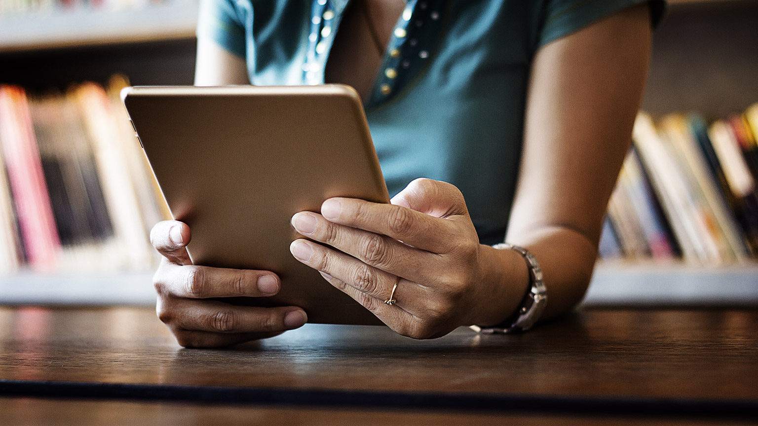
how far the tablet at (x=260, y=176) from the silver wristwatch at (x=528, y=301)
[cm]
Roughly 23.7 cm.
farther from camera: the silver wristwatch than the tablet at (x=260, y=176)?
Yes.
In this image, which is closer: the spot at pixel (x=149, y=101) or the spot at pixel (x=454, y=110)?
The spot at pixel (x=149, y=101).
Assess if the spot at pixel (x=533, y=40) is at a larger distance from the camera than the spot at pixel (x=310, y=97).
Yes.
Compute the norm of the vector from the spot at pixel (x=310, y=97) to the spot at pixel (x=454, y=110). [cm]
Roughly 32.3 cm.
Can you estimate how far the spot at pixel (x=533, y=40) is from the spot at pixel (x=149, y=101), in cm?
Roughly 42.1 cm.
